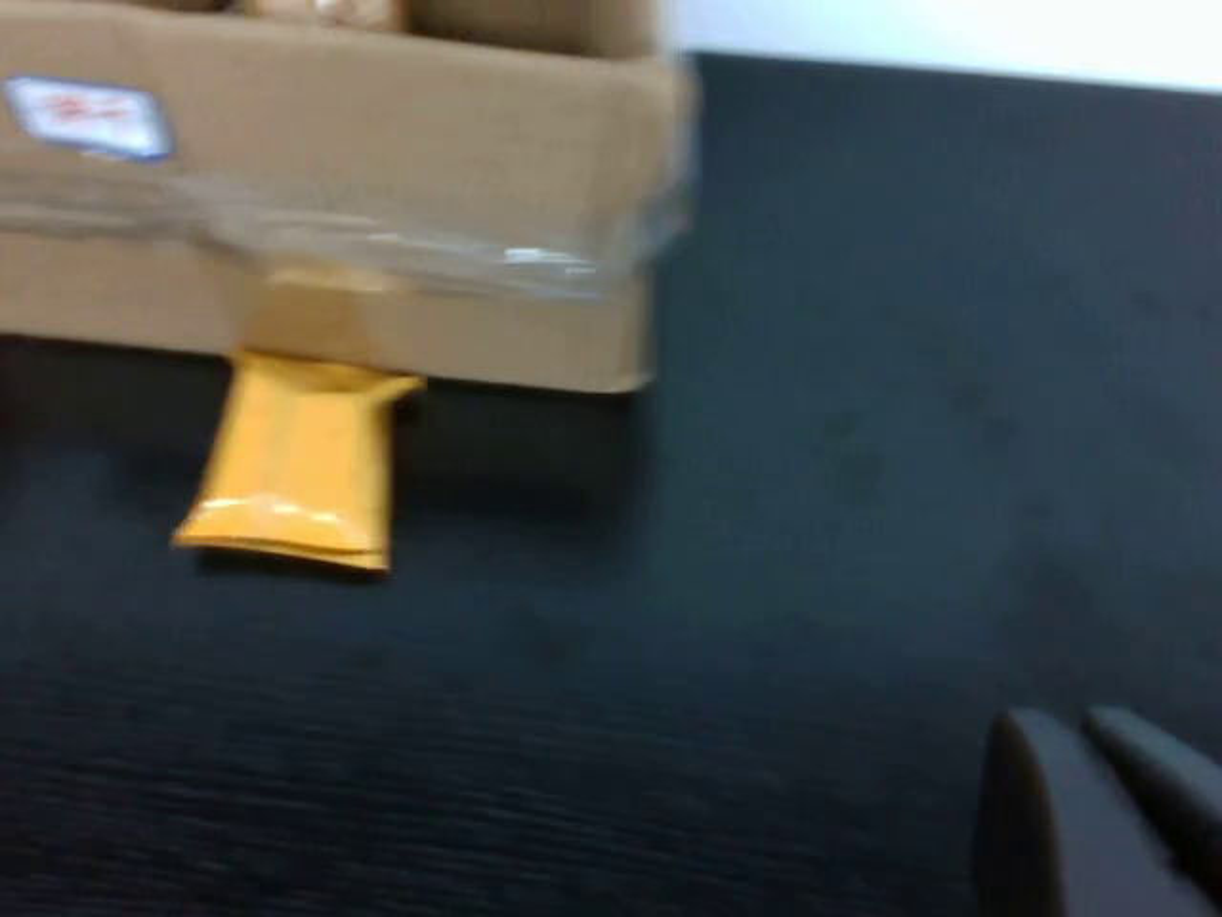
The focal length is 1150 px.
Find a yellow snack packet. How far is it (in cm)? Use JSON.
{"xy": [298, 467], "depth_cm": 43.2}
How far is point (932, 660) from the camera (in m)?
0.427
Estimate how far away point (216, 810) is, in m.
0.389
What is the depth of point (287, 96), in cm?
30.5
